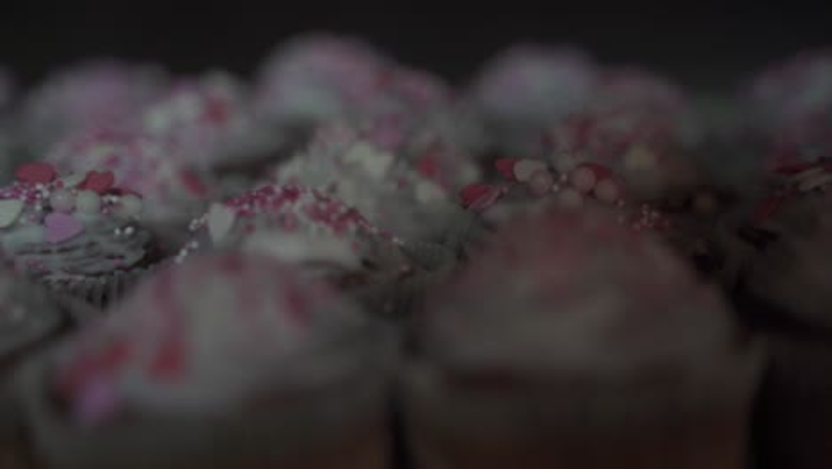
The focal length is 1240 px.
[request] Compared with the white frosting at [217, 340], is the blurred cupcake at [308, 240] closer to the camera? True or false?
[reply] False
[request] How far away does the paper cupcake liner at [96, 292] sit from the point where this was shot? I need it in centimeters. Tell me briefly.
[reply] Roughly 34 cm from the viewpoint.
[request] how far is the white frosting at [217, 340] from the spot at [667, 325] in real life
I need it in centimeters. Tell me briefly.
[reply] Somewhere around 10 cm.
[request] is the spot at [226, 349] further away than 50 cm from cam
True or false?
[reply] False
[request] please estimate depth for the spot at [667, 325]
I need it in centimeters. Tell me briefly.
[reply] I'd say 26 cm.
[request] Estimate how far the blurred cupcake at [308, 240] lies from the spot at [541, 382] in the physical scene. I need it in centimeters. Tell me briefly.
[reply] Somewhere around 8 cm.
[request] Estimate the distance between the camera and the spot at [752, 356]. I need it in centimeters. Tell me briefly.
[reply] Its depth is about 27 cm.
